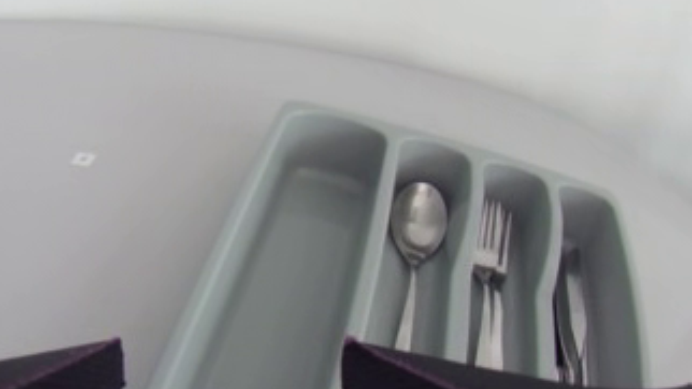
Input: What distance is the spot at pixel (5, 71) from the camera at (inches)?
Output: about 18.0 inches
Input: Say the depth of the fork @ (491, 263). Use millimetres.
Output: about 349 millimetres
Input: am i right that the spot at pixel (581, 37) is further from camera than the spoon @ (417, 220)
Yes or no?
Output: yes
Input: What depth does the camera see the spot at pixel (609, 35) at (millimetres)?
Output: about 527 millimetres
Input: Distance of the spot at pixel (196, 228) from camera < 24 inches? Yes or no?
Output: yes
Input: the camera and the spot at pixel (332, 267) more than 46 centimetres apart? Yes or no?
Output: no
